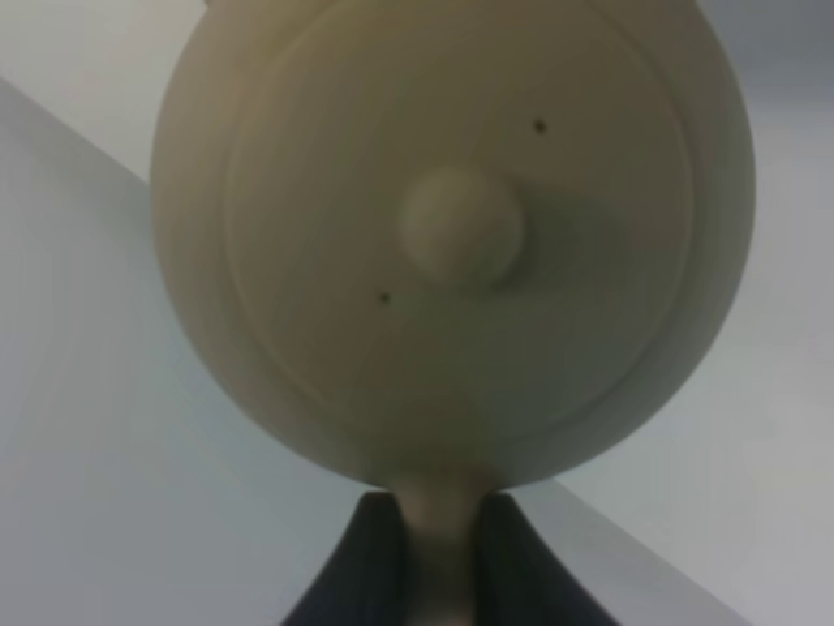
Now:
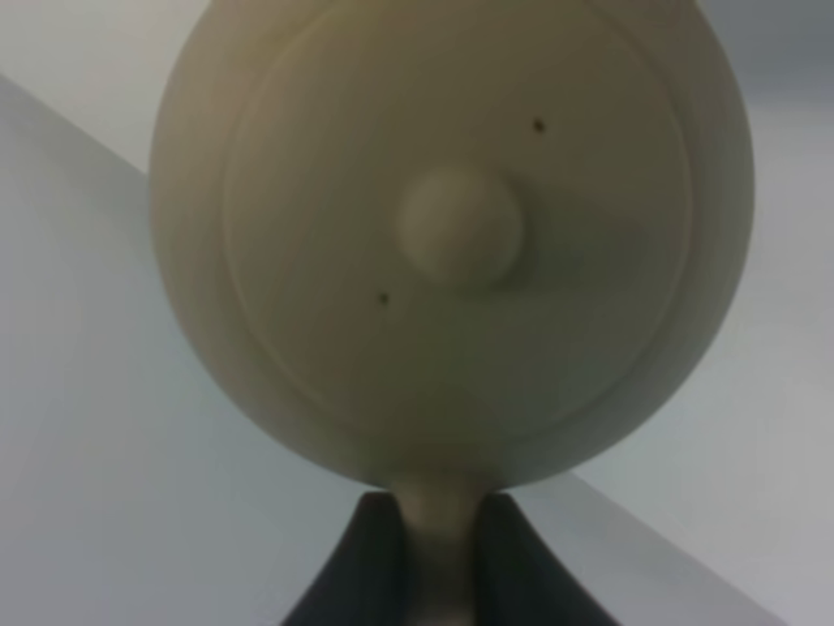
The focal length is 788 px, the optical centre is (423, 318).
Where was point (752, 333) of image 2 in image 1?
hidden
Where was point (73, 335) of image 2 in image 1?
[29, 318]
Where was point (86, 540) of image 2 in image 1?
[39, 527]
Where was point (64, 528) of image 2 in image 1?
[16, 514]
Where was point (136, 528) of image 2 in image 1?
[90, 515]
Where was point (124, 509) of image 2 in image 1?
[79, 495]
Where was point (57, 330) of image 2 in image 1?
[12, 312]
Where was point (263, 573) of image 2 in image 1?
[221, 562]
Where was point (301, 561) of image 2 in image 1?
[260, 550]
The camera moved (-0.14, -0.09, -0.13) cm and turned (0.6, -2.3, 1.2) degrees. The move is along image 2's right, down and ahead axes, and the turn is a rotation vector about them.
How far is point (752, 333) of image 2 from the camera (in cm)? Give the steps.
Match in image 1: hidden, so can't triangulate
Depth ≈ 27.3 cm
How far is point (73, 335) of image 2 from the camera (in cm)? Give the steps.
Match in image 1: (29, 318)
Lens distortion: small
With the camera's turn undone = (29, 318) rotated by (-0.6, 2.3, -1.2) degrees = (68, 334)
Parallax in x = 68 - 73 = -5 px, too small to triangulate
Depth ≈ 35.2 cm
